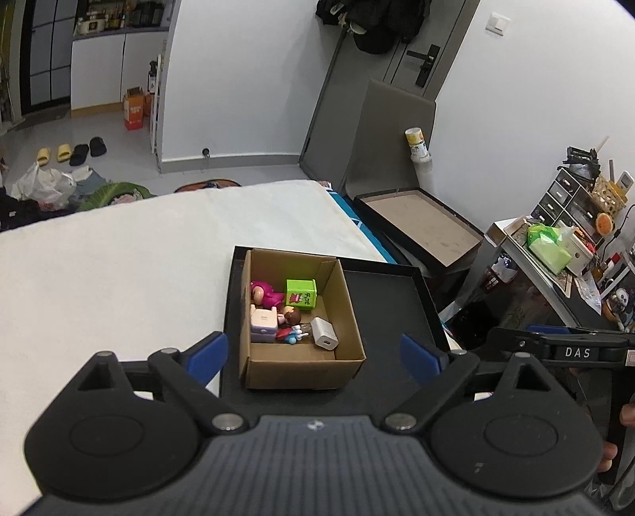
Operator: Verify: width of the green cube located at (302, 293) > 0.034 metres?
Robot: yes
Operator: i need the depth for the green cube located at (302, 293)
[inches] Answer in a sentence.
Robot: The z-distance from the camera to the green cube located at (302, 293) is 19.6 inches.
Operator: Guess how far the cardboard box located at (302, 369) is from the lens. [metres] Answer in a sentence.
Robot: Seen from the camera, the cardboard box located at (302, 369) lies at a depth of 0.365 metres.
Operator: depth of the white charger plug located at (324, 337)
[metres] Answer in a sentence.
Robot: Looking through the camera, the white charger plug located at (324, 337) is about 0.456 metres away.
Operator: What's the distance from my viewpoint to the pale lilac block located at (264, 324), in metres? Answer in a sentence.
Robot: From the viewpoint of this photo, the pale lilac block located at (264, 324) is 0.439 metres away.
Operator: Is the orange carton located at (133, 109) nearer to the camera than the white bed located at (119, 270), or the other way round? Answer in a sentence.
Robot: For the white bed located at (119, 270) versus the orange carton located at (133, 109), closer to the camera is the white bed.
